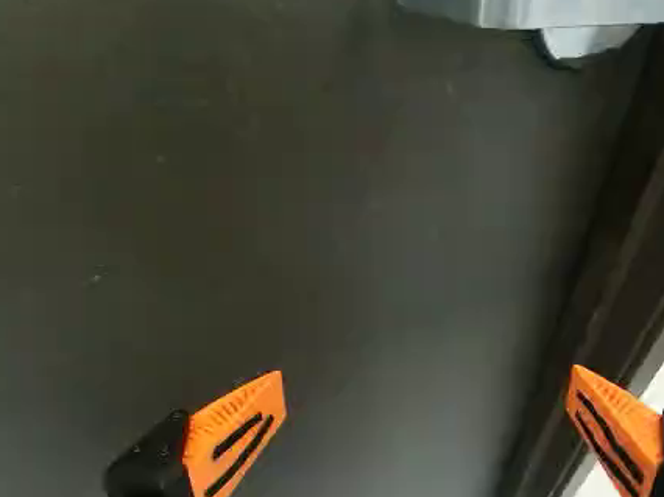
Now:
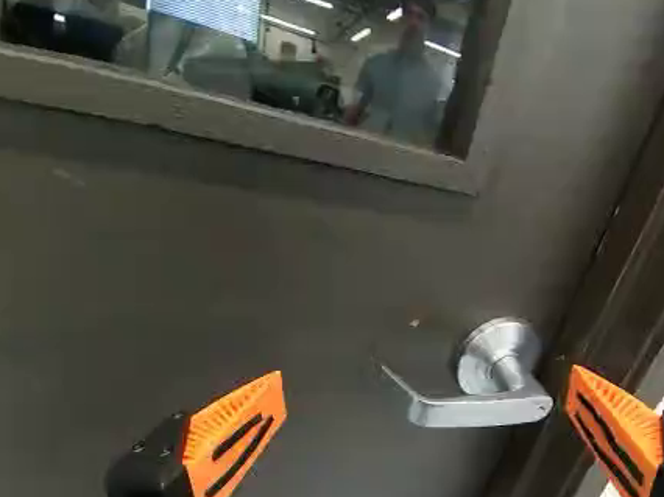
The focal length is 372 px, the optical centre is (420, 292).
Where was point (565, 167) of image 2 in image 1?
out of view
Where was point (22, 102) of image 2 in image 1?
out of view
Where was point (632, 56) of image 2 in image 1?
out of view
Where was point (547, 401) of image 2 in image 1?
out of view
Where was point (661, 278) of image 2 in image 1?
out of view
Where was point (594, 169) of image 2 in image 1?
out of view
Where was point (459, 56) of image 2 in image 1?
out of view
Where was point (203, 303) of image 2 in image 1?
out of view
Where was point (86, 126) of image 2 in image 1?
out of view
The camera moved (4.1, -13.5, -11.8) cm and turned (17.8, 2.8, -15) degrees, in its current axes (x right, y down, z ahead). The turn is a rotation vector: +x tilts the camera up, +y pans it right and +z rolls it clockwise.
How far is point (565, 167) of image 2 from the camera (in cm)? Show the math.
In image 1: out of view, so can't triangulate
Estimated depth ≈ 28.8 cm
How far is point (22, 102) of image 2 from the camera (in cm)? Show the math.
In image 1: out of view, so can't triangulate
Estimated depth ≈ 17.5 cm
